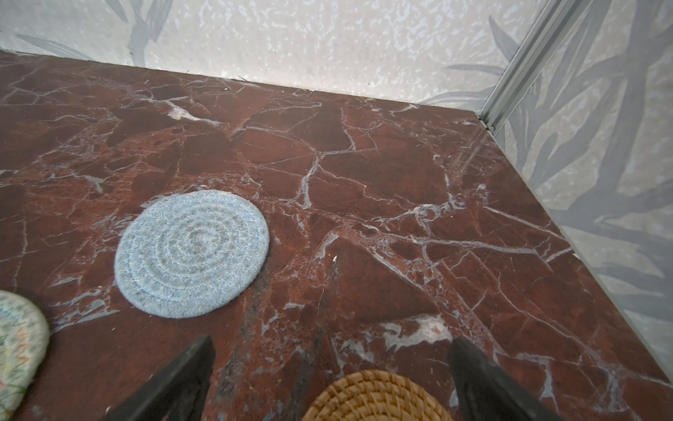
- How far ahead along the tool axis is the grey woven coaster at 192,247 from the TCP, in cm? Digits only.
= 9
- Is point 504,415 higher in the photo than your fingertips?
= no
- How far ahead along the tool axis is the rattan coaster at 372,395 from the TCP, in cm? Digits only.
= 2
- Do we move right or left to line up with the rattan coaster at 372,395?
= right
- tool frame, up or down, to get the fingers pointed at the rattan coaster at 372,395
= down
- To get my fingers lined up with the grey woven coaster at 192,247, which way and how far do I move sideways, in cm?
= left 10
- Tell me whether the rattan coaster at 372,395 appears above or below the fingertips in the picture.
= below
